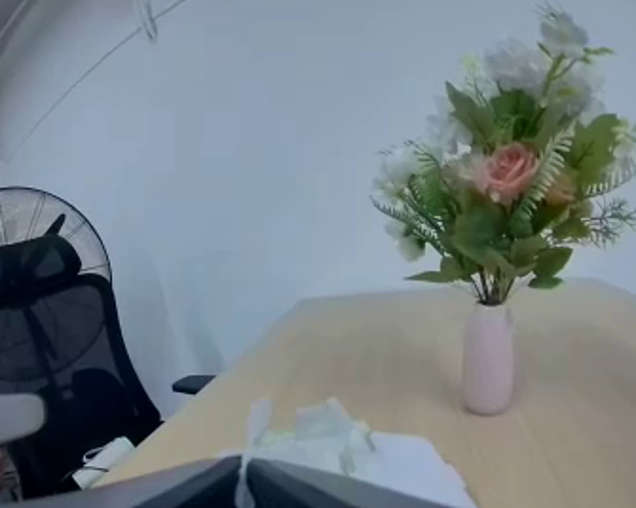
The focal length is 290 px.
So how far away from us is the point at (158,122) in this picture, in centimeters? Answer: 108.1
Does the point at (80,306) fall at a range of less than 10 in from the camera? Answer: No
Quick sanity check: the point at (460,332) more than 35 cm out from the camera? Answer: Yes
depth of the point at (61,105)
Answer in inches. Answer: 47.6
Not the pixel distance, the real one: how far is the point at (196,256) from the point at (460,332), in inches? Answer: 38.3
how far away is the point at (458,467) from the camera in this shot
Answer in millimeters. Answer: 209
